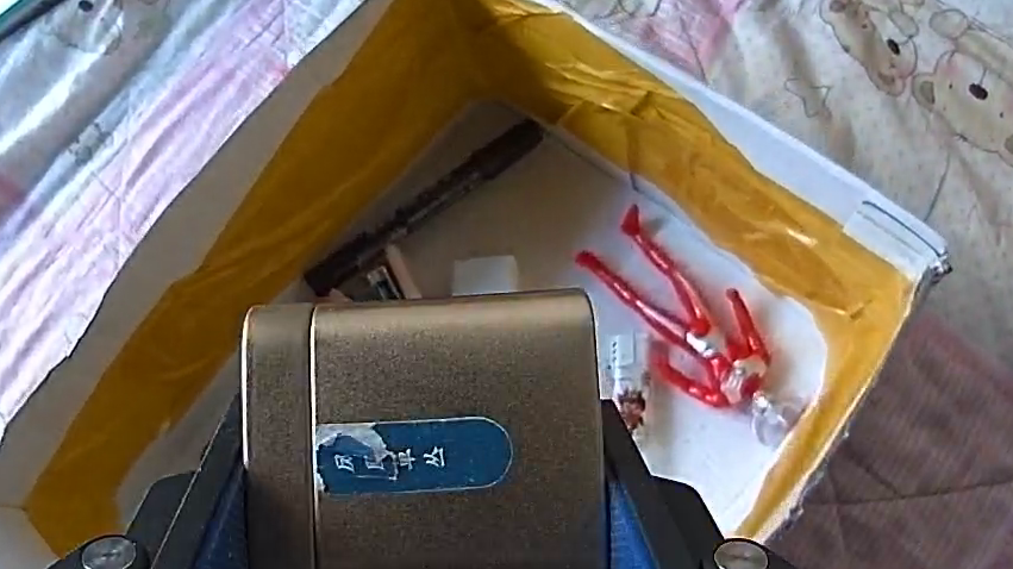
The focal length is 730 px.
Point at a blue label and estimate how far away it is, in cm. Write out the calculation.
Pixel: (391, 454)
Edges: (315, 461), (512, 450)
Size in the image = √((512 − 315)² + (461 − 450)²) = 197 px
Real size ≈ 2.7 cm
Depth = focal length × real size ÷ size in the image = 730 × 2.7 ÷ 197 = 10.0 cm
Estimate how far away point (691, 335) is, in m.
0.295
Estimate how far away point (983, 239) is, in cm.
27.7
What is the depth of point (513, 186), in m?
0.358
